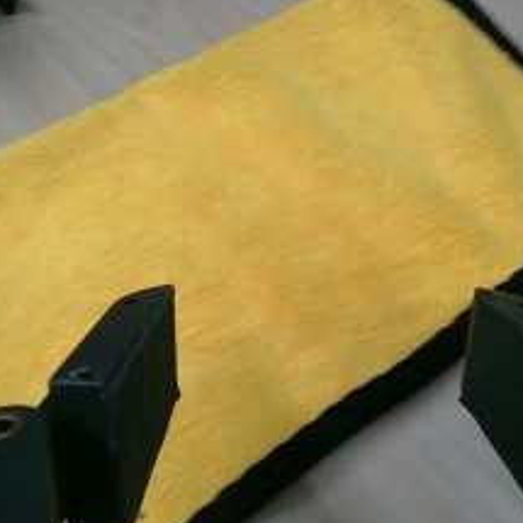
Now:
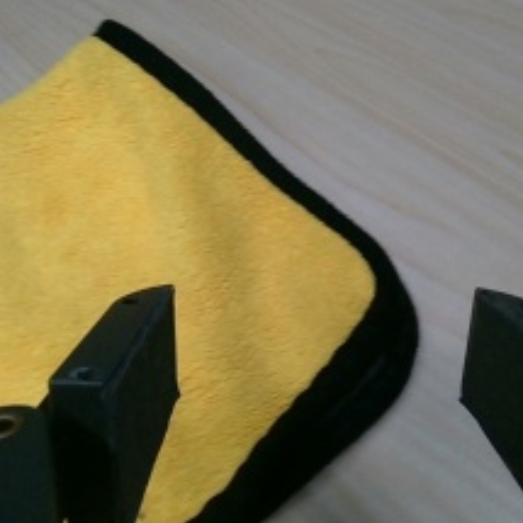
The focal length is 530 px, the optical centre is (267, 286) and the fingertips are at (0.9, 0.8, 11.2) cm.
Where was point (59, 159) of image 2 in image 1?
[335, 53]
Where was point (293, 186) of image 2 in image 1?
out of view
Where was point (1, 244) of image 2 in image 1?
[308, 106]
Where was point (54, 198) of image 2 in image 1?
[338, 80]
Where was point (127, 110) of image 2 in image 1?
[398, 13]
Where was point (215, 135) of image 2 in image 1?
[478, 30]
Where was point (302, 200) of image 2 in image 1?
out of view
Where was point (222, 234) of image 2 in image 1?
[490, 103]
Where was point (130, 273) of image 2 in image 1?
[415, 130]
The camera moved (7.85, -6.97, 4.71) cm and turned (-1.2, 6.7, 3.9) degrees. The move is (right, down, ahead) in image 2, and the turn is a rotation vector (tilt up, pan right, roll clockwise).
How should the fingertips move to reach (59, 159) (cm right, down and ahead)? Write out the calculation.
Match in image 1: (335, 53)
Lens distortion: small
Without the rotation = (335, 53) rotated by (1.2, -6.7, -3.9) degrees = (257, 39)
Parallax in x = 257 − 59 = 198 px
Pixels from centre = 257 − 267 = -10 px
Depth = (focal length × move right − pixels from centre × move ahead) ÷ parallax = (530 × 7.85 − (-10) × 4.71) ÷ 198 = (4160.5 − (-47.1)) ÷ 198 = 4207.6 ÷ 198 = 21.3 cm
Right of the camera = (x − centre x) × depth ÷ focal length = (59 − 267) × 21.3 ÷ 530 = -8.4 cm
Down from the camera = (y − centre y) × depth ÷ focal length = (159 − 286) × 21.3 ÷ 530 = -5.1 cm
Offset = (right, down, depth) − fingertips = (-8.4, -5.1, 21.3) − (0.9, 0.8, 11.2) = (-9.3, -5.9, 10.1) cm
Between the fingers? no
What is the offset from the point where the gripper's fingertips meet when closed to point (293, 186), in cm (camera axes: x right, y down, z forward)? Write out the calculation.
Match in image 1: out of view, so can't triangulate
Depth ≈ 19.6 cm
Right of the camera = (x − centre x) × depth ÷ focal length = (293 − 267) × 19.6 ÷ 530 = 1.0 cm
Down from the camera = (y − centre y) × depth ÷ focal length = (186 − 286) × 19.6 ÷ 530 = -3.7 cm
Offset = (right, down, depth) − fingertips = (1.0, -3.7, 19.6) − (0.9, 0.8, 11.2) = (0.1, -4.5, 8.4) cm
Between the fingers? no
